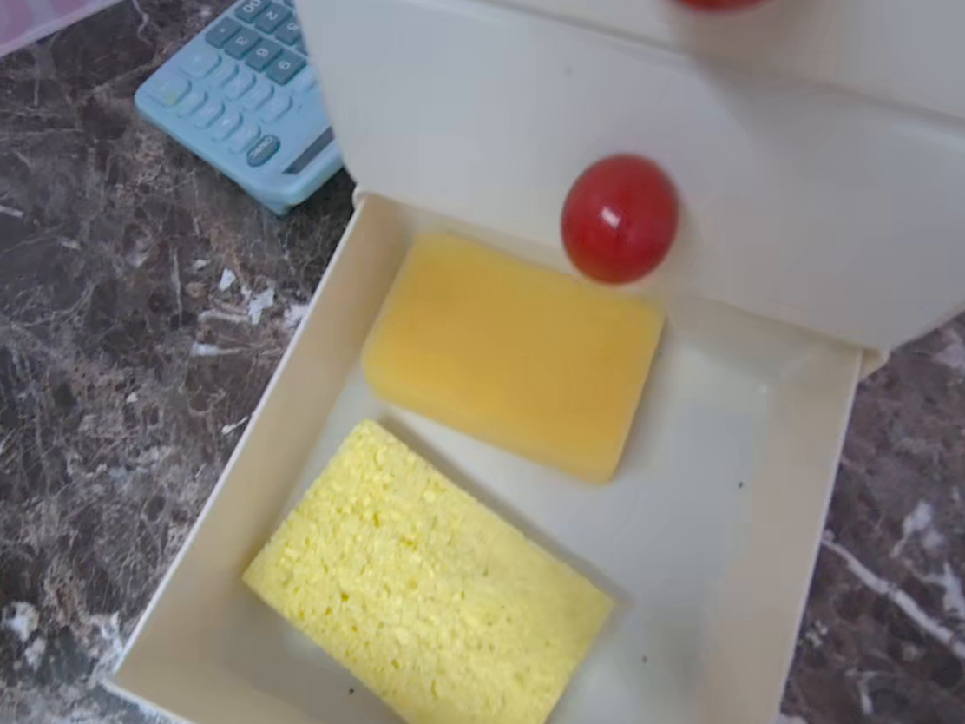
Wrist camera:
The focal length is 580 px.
Could you tell me how long the pale yellow sponge at (443, 608) is in the real world?
12 centimetres

Give me the range from the camera to the pale yellow sponge at (443, 608).
22 centimetres

